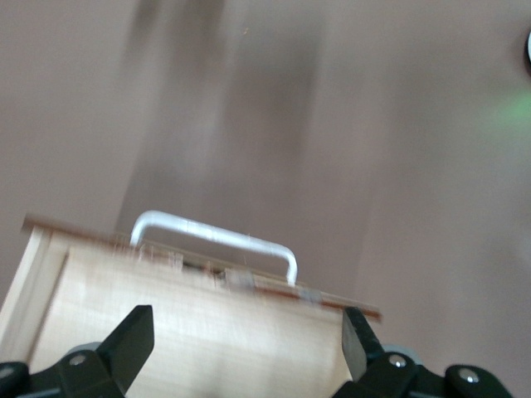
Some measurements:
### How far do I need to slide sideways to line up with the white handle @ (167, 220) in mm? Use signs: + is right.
-135

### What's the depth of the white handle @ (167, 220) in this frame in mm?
461

